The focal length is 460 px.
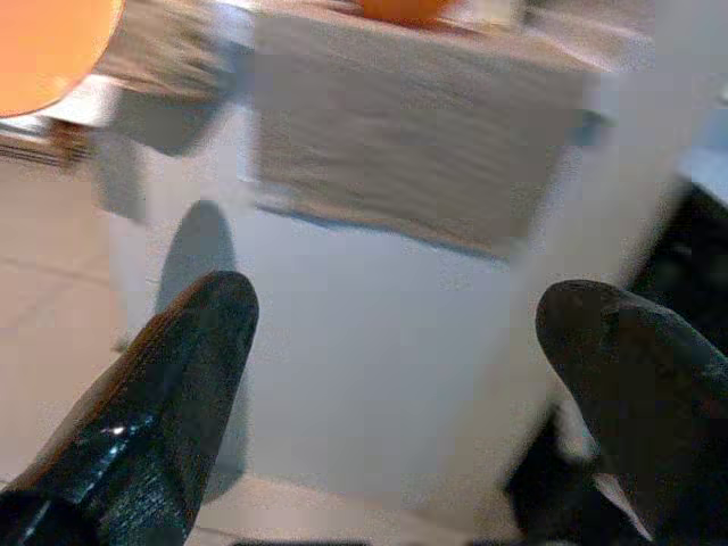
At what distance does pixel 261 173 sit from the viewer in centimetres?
43.7

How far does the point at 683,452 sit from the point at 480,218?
0.378 m

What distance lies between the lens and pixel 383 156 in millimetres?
408

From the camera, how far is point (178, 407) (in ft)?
0.210

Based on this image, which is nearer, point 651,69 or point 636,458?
point 636,458

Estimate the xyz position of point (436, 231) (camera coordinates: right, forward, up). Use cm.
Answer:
(7.0, 44.8, 3.5)

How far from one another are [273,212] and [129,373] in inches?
16.12

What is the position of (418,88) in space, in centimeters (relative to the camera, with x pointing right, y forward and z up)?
(4.3, 36.9, 14.4)

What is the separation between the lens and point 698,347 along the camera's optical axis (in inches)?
2.71

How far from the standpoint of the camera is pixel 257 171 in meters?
0.436

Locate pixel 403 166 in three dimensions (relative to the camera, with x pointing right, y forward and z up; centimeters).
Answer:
(3.5, 41.1, 9.0)

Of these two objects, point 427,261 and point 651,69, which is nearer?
point 651,69

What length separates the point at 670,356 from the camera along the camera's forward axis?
6.8cm

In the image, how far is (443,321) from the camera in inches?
20.26

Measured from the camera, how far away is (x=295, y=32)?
1.172 feet

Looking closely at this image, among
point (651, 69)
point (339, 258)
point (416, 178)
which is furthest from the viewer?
point (339, 258)

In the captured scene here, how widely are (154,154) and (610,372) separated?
1.499 ft

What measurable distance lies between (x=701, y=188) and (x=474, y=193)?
0.198m

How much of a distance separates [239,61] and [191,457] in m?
0.373

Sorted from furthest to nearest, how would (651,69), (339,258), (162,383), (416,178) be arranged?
(339,258), (416,178), (651,69), (162,383)

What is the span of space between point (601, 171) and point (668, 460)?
14.58 inches

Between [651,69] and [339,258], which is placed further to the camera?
[339,258]

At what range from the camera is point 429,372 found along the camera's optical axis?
56.3 centimetres
